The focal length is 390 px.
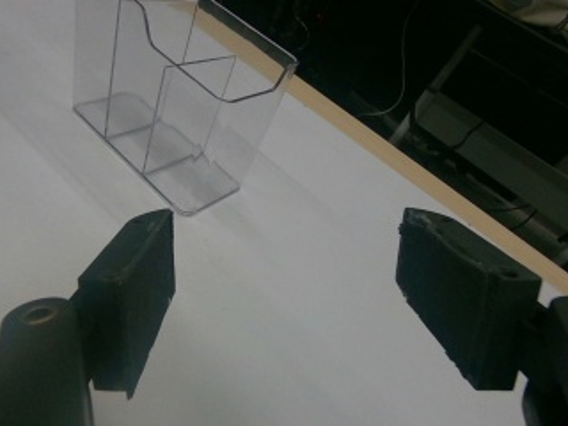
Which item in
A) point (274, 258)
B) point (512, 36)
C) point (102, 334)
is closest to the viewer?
point (102, 334)

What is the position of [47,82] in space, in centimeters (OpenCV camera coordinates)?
(-17.9, -9.9, 27.5)

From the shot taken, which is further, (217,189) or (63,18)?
(63,18)

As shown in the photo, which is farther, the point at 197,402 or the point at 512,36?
the point at 512,36

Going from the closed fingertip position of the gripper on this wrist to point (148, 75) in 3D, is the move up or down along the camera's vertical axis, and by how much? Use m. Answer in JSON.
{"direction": "up", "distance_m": 0.082}

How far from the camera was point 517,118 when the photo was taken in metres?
1.505

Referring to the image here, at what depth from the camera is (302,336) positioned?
21.9cm

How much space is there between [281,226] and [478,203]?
5.783ft

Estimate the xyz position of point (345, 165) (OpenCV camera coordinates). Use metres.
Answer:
(0.056, -0.044, 0.364)

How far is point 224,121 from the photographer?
0.198m

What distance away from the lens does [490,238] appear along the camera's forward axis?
1.330 ft

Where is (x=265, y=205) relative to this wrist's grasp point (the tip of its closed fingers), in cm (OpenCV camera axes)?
(-1.3, -1.2, 16.8)

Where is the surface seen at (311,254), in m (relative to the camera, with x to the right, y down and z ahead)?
(0.018, 0.028, 0.265)

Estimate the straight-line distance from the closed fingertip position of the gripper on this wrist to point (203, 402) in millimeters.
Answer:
105

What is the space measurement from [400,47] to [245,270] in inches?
65.85

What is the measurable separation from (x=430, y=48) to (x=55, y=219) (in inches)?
66.23

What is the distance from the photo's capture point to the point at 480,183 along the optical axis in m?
1.909

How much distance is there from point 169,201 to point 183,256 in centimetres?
4.0

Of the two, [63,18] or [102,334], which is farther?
[63,18]

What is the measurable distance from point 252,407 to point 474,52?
1627 millimetres

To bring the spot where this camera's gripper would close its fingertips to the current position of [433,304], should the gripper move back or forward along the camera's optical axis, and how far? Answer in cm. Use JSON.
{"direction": "back", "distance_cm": 2.4}

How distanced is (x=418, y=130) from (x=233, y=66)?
149.1 cm

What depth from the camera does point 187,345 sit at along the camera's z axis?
0.612 ft

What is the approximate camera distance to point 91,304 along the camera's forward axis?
6.5cm

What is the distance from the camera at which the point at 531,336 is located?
0.069 metres

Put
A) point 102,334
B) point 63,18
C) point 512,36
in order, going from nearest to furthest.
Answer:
point 102,334 → point 63,18 → point 512,36

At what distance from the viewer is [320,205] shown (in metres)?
0.308
